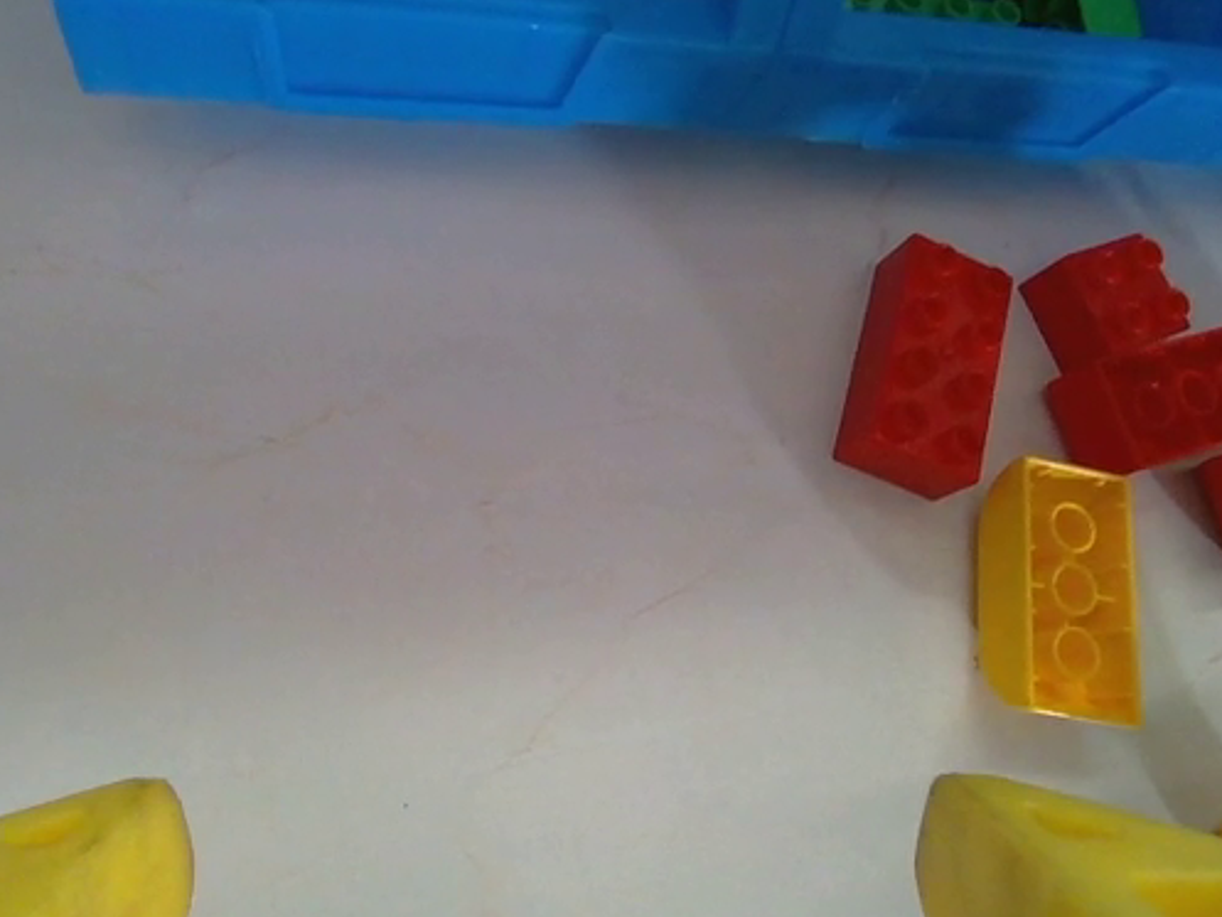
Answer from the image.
Operator: With y measured downward from the top of the image, whose center has the higher y number, the red lego brick seen at x=920, y=394 or the yellow brick seen at x=1058, y=569?
Robot: the yellow brick
Operator: If you scatter-plot the objects' pixel coordinates on matplotlib's default y-up axes without inverting them, which of the red lego brick seen at x=920, y=394 or the yellow brick seen at x=1058, y=569 is plotted lower?
Robot: the red lego brick
